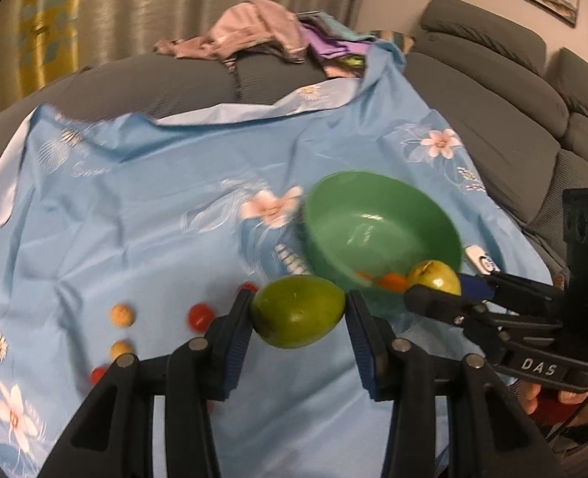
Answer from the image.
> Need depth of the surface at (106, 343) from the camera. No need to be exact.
207 millimetres, roughly.
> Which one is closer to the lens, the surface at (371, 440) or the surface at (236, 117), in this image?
The surface at (371, 440) is nearer the lens.
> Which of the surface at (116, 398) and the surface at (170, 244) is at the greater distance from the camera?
the surface at (170, 244)
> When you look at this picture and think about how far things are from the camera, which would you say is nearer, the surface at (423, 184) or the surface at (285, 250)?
Should be the surface at (285, 250).
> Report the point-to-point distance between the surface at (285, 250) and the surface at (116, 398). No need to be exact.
I get 251 millimetres.
